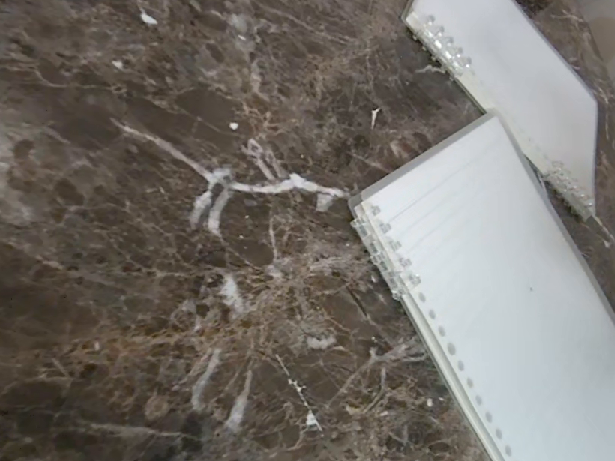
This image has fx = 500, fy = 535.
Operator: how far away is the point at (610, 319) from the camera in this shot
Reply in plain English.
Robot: The depth of the point at (610, 319) is 0.384 metres.
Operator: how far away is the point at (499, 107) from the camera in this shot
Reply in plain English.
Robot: The depth of the point at (499, 107) is 0.392 metres.
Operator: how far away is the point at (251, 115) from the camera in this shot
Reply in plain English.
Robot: The depth of the point at (251, 115) is 0.245 metres.
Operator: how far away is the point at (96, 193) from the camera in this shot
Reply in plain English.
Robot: The depth of the point at (96, 193) is 0.181 metres.
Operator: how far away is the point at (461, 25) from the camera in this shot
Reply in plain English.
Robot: The depth of the point at (461, 25) is 0.398 metres.
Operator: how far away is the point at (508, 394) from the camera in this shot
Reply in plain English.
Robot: The depth of the point at (508, 394) is 0.278 metres.
